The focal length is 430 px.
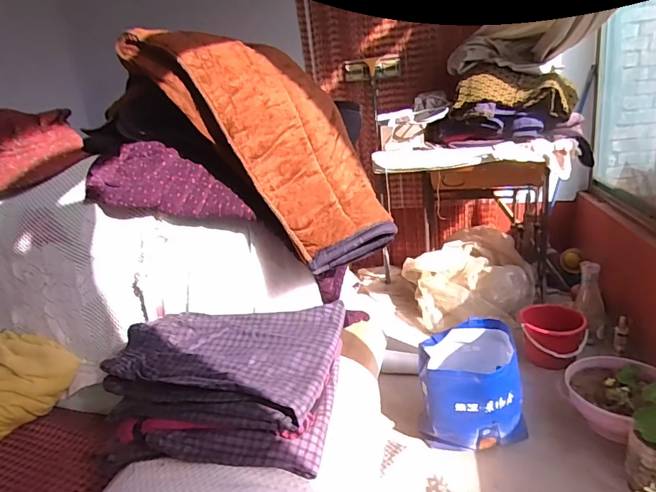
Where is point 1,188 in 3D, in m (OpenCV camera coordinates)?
(-0.672, -0.119, 0.893)

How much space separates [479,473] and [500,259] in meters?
1.16

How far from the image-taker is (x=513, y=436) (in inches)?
49.06

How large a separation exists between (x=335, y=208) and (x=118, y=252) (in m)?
0.43

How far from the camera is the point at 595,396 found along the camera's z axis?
1.28 m

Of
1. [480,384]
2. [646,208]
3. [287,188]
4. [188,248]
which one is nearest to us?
[287,188]

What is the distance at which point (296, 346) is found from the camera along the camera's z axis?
620mm

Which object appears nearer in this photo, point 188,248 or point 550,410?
point 188,248

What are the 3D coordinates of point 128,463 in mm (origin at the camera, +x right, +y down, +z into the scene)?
(-269, 294, 586)

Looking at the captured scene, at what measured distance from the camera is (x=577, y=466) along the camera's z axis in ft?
4.02

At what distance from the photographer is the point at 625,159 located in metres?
2.35

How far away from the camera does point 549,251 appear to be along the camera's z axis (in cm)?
224.2

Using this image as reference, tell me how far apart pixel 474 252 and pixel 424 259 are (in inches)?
9.96

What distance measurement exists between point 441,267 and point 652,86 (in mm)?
1415

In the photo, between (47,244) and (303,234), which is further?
(47,244)

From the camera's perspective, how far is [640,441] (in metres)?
1.03

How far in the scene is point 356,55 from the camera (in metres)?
2.51

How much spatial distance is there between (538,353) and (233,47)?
4.639 feet

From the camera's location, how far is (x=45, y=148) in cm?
90.9

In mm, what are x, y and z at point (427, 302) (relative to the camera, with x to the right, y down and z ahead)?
(461, 262, 2007)

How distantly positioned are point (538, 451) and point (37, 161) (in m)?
1.48

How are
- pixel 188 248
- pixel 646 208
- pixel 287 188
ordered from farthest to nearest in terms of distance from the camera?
pixel 646 208 → pixel 188 248 → pixel 287 188

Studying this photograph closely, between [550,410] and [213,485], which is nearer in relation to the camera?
[213,485]
